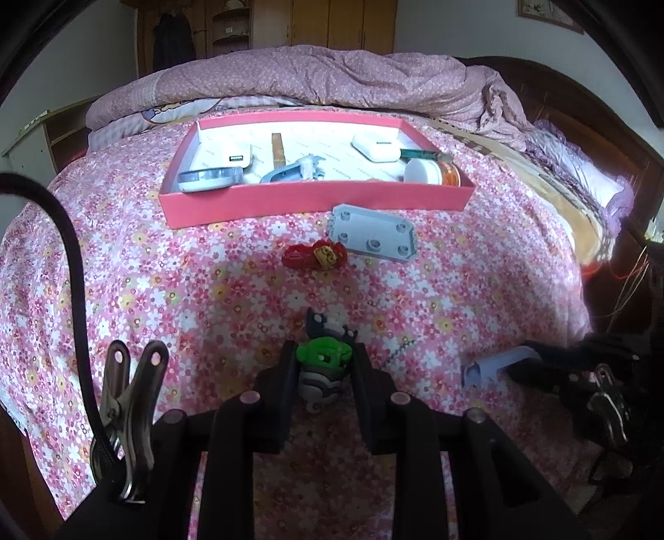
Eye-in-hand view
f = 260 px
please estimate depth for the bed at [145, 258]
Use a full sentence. The bed at [145, 258] sits 15.6 cm from the camera.
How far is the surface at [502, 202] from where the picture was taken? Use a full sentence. The estimated depth of the surface at [502, 202] from the camera is 25.6 cm.
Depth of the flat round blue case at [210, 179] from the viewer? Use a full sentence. The distance from the camera to the flat round blue case at [210, 179] is 14.0 cm.
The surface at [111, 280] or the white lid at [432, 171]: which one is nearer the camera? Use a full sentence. In the comparison between the surface at [111, 280] and the white lid at [432, 171], the closer to the camera is the surface at [111, 280].
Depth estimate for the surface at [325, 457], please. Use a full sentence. The surface at [325, 457] sits 10.1 cm from the camera.
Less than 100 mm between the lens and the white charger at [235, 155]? no
